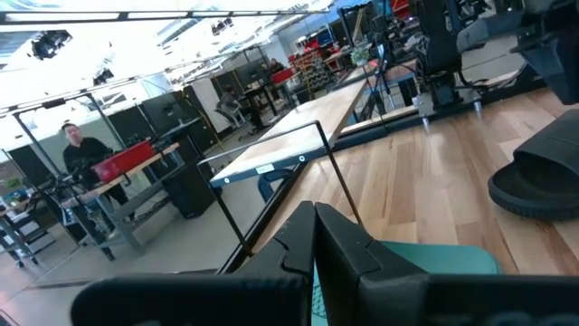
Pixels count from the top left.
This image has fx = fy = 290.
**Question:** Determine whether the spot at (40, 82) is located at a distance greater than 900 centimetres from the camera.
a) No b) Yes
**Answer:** a

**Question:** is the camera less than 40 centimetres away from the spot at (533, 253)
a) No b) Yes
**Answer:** b

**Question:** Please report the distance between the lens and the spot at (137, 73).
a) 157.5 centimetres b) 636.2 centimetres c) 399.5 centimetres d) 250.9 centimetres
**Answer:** c

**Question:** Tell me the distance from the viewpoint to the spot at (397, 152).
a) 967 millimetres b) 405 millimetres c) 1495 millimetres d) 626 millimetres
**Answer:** d

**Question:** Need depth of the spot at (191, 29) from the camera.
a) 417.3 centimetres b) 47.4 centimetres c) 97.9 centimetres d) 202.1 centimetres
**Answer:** a

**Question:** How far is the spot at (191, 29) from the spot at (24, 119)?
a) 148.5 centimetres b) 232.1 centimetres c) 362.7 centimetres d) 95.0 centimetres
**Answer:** b

